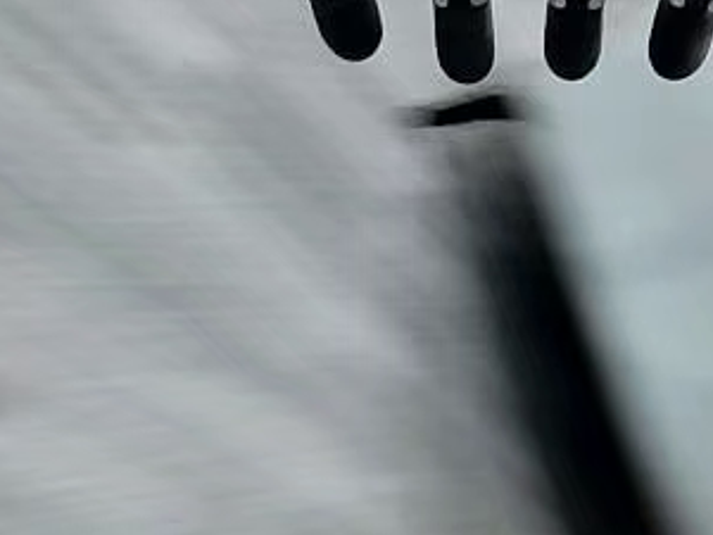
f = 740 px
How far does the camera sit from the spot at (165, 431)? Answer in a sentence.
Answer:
The distance between the lens and the spot at (165, 431) is 42.5cm.
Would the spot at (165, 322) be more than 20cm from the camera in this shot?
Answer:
Yes.
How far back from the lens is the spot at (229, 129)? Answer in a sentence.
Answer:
Relative to the camera, the spot at (229, 129) sits at a depth of 49.5cm.
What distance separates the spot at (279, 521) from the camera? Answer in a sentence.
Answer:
The distance between the lens and the spot at (279, 521) is 46.6cm.
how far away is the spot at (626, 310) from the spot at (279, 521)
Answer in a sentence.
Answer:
As the crow flies, the spot at (279, 521) to the spot at (626, 310) is 30.8cm.
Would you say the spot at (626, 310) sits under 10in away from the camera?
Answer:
No.
